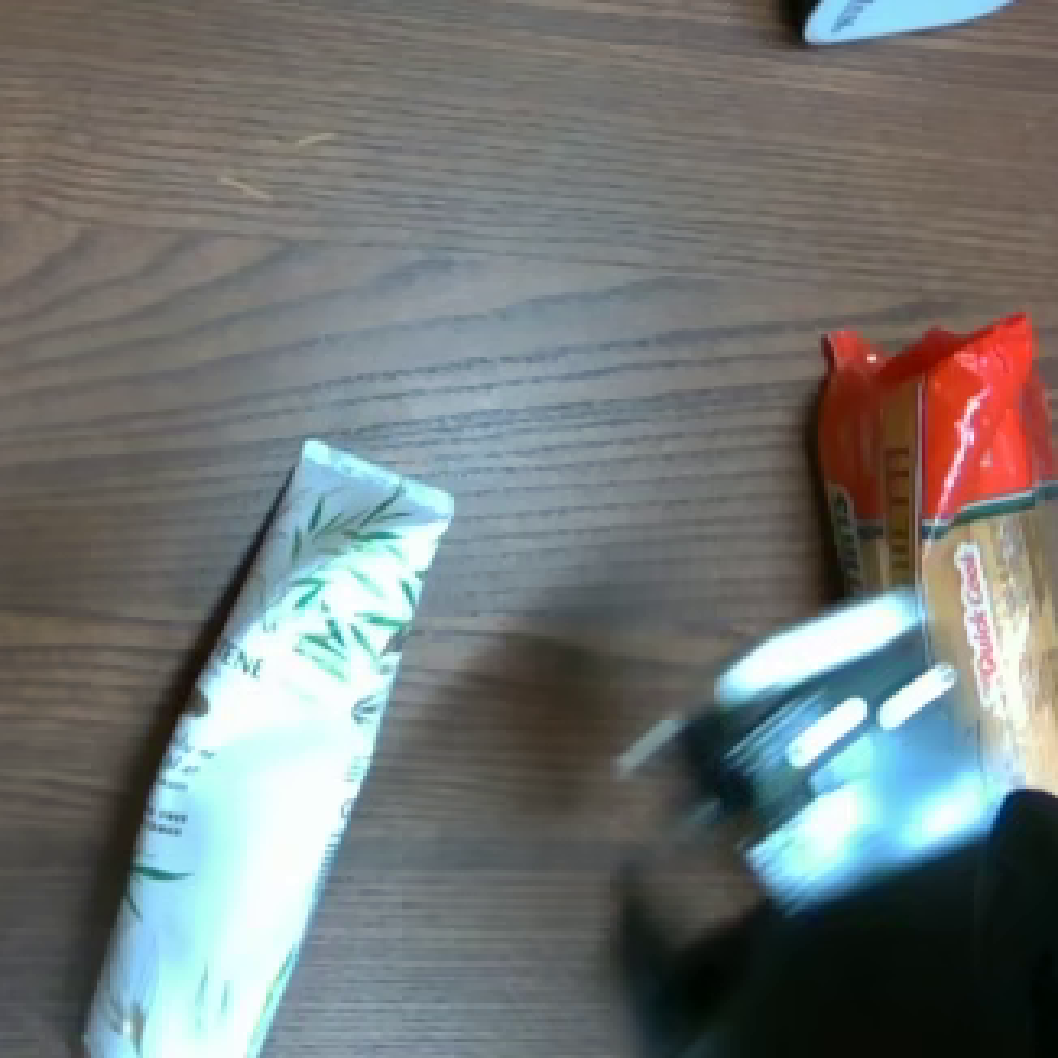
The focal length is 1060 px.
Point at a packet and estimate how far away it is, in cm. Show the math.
Pixel: (267, 754)
Edges: (175, 737), (351, 804)
Span in the image = √((351 − 175)² + (804 − 737)²) = 188 px
Real span ≈ 5.4 cm
Distance = focal length × real span / span in the image = 1060 × 5.4 / 188 = 30.4 cm
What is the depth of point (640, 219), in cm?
36.4
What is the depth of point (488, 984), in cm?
34.1
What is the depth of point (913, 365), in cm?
33.3
